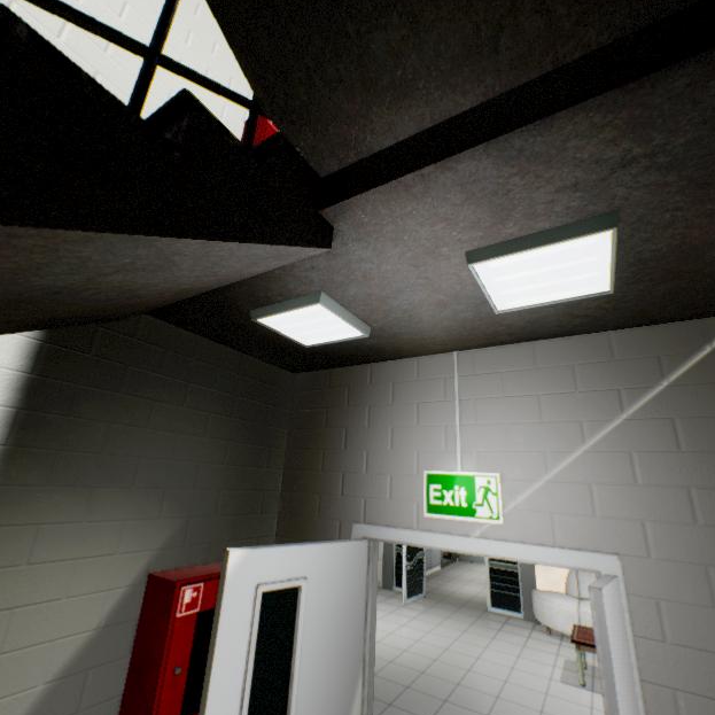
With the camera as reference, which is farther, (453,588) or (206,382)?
(453,588)

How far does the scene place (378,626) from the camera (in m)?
6.75

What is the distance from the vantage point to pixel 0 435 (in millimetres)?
1642

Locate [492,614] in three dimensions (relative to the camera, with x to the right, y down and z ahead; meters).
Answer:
(2.84, 5.39, 7.73)

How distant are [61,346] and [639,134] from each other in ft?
8.18

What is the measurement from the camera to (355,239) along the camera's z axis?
146 cm

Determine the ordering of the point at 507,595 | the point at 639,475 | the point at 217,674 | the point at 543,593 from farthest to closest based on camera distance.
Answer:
1. the point at 507,595
2. the point at 543,593
3. the point at 639,475
4. the point at 217,674

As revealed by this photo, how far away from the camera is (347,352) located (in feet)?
9.02

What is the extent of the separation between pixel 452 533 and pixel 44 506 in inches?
84.7

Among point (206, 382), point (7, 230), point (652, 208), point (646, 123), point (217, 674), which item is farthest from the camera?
point (206, 382)

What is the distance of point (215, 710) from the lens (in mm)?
1671

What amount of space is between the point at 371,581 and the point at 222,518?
1106 mm

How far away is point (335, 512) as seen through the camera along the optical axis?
2712 millimetres

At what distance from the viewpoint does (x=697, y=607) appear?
5.35 feet

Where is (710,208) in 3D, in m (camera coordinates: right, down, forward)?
(1.16, -0.49, 1.20)

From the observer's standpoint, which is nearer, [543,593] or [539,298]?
[539,298]

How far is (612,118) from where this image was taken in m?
0.93

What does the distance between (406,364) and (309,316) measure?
101 cm

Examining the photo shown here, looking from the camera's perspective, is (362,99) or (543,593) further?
(543,593)

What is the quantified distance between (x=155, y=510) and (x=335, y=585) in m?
1.16

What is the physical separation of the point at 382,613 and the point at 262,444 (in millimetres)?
6449

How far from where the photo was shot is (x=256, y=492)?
282 cm

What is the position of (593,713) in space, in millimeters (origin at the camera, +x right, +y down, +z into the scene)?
(2826, 4253, 4420)
